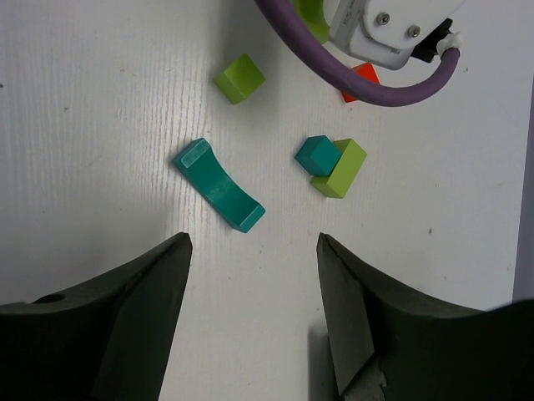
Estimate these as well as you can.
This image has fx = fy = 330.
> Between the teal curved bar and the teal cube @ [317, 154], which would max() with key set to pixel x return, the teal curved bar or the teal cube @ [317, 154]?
the teal cube
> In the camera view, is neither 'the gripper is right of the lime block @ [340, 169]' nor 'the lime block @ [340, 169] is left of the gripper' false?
no
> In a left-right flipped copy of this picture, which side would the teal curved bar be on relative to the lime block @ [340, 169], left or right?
right
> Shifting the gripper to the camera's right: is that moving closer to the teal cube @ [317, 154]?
yes
